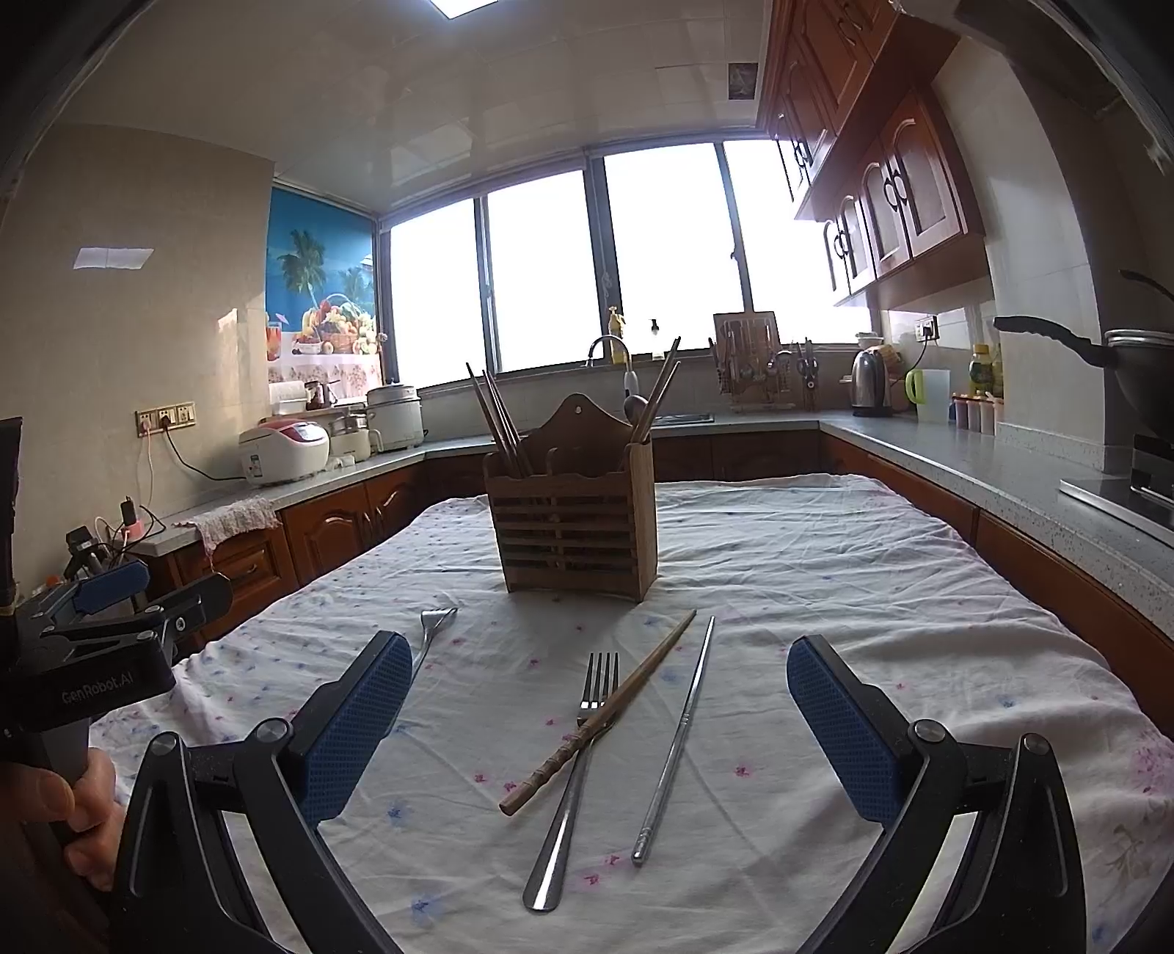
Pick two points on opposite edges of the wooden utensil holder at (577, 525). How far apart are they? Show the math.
Real size ≈ 18.8 cm
Opposite edges: (564, 400), (575, 590)
Apparent size = √((575 - 564)² + (590 - 400)²) = 190 px
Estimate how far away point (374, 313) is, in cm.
224.8
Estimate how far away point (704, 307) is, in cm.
197.0
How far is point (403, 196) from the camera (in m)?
2.03
